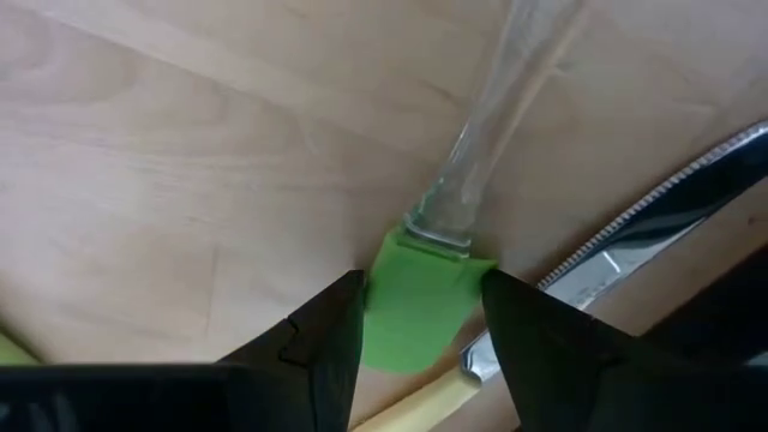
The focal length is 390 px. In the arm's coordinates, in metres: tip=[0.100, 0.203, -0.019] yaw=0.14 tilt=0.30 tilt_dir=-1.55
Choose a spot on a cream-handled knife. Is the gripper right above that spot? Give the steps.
Cream-handled knife: at (724, 173)
Where the gripper would land: (424, 284)
Offset right in the image ≈ 0.055 m
Offset up in the image ≈ 0.043 m
Image right, in the arm's axes = (cos(yaw), sin(yaw)) = (cos(0.14), sin(0.14)) = (0.990, 0.140)
Image up, in the arm's axes = (-sin(yaw), cos(yaw)) = (-0.140, 0.990)
Move = offset right × image right + offset up × image up = 0.055 × (0.990, 0.140) + 0.043 × (-0.140, 0.990) = (0.048, 0.050) m
Goal = tip + move = (0.100, 0.203) + (0.048, 0.050) = (0.148, 0.253) m
Length of the move = √(0.048² + 0.050²) = 0.069 m
Lined up (within 0.02 m)? 0.069 ≥ 0.02, so no
